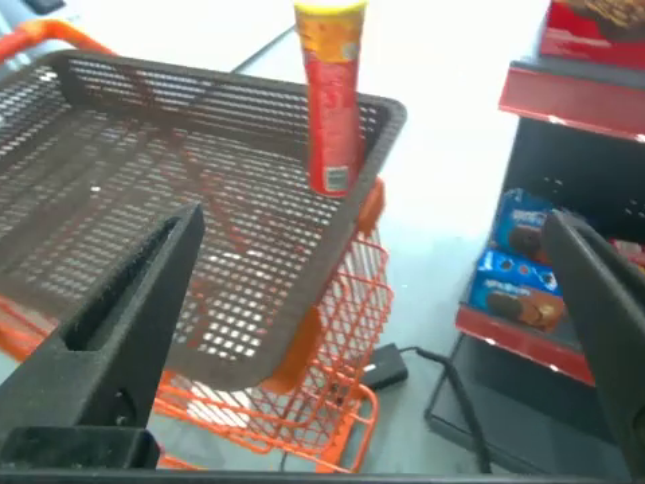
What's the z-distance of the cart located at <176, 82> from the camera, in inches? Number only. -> 22.6
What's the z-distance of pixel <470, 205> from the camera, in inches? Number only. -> 55.4
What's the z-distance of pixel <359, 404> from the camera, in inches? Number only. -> 39.4
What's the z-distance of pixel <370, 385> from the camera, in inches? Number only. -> 41.5
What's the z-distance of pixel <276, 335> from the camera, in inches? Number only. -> 12.6
